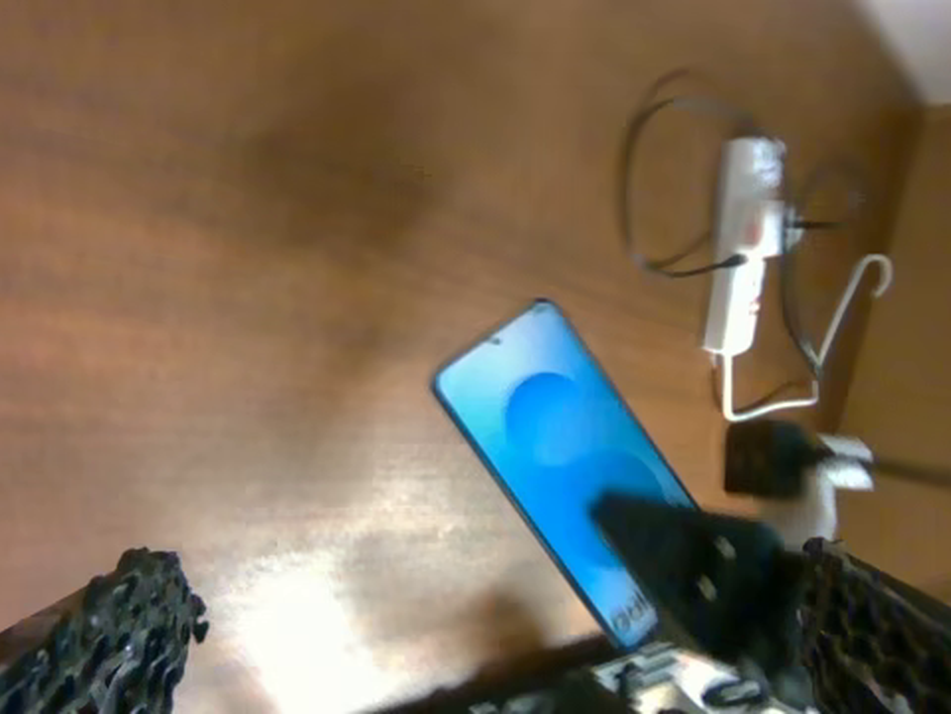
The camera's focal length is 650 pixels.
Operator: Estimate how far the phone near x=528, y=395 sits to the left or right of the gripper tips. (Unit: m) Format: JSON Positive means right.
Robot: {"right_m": 0.013}
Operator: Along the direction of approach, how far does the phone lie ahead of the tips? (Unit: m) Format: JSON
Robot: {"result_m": 0.194}
